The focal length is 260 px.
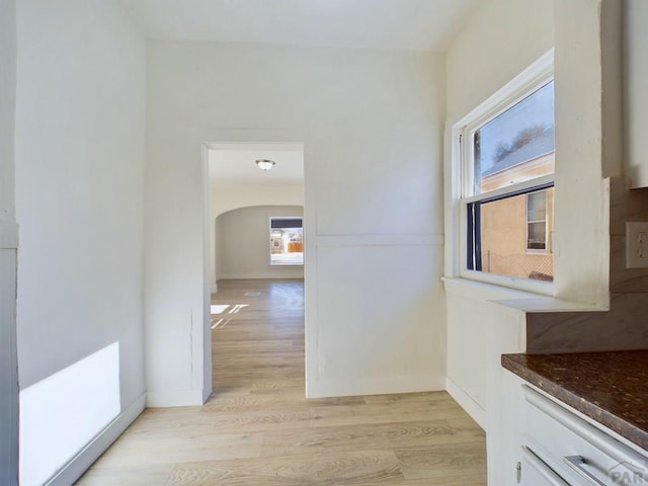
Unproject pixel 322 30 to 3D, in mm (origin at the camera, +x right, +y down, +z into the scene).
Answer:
(-11, -1516, 1858)

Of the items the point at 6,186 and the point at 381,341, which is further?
the point at 381,341

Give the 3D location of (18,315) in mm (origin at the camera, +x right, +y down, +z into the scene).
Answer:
(-1213, 288, 1033)

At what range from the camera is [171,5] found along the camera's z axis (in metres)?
1.66

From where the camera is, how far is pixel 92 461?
1.43m

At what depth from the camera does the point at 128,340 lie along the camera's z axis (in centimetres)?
174

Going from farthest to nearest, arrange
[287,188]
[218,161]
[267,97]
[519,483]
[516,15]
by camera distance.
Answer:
[287,188], [218,161], [267,97], [516,15], [519,483]

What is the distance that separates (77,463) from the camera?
1338mm

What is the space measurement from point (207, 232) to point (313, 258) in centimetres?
88

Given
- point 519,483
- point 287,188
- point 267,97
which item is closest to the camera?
point 519,483

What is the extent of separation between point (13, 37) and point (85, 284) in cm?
107

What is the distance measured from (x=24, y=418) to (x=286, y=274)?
23.9ft

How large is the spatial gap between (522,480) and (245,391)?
188cm

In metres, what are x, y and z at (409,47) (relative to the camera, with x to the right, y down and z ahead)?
(0.66, -1.52, 2.02)

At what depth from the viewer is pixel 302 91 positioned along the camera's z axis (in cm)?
201

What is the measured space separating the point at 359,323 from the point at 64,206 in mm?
1913

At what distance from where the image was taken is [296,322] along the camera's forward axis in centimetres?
393

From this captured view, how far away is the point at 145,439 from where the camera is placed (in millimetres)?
1609

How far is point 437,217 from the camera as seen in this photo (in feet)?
6.88

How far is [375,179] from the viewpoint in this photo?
205 cm

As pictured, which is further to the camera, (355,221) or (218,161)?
(218,161)

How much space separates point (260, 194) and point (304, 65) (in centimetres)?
460

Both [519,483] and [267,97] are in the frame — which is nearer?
[519,483]
